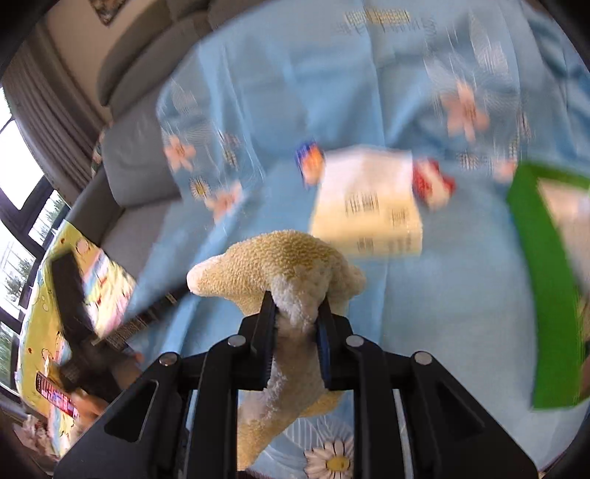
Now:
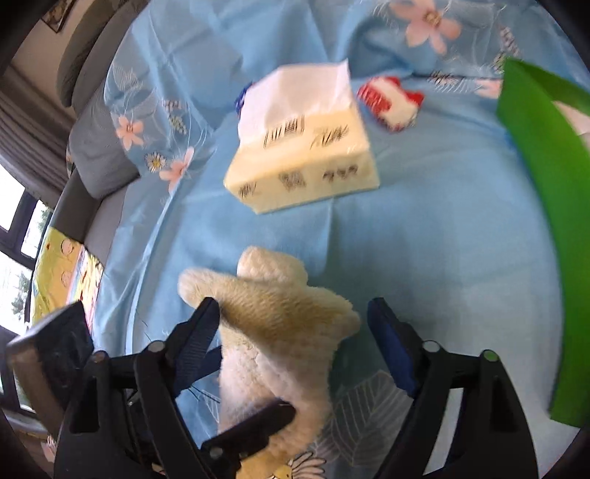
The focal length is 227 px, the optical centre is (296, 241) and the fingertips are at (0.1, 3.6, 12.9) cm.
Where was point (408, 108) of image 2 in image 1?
[444, 194]
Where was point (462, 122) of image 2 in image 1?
[481, 208]
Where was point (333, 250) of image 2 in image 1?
[387, 298]
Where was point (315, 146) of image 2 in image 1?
[387, 222]
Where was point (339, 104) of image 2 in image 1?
[403, 191]
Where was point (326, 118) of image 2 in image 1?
[394, 201]
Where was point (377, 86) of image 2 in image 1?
[422, 172]
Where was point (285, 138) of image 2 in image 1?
[364, 211]
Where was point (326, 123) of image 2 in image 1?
[394, 205]
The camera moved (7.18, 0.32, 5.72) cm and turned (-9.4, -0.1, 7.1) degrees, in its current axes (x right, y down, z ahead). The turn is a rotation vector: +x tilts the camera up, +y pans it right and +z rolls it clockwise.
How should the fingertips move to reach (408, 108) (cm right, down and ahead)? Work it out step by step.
In image 1: (444, 194)
Lens distortion: too large to triangulate
Depth ≈ 16.3 cm
Right of the camera ≈ 10.2 cm
Down from the camera ≈ -12.1 cm
Offset = (right, down, depth) - fingertips = (10.2, -12.1, 16.3) - (0.1, 3.6, 12.9) = (10.1, -15.7, 3.4) cm
Is that point where the fingertips would close? no
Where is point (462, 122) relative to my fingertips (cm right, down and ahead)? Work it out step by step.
In image 1: (481, 208)
Lens distortion: too large to triangulate
Depth ≈ 15.3 cm
Right of the camera ≈ 16.1 cm
Down from the camera ≈ -11.5 cm
Offset = (right, down, depth) - fingertips = (16.1, -11.5, 15.3) - (0.1, 3.6, 12.9) = (16.0, -15.1, 2.4) cm
Is that point where the fingertips would close? no
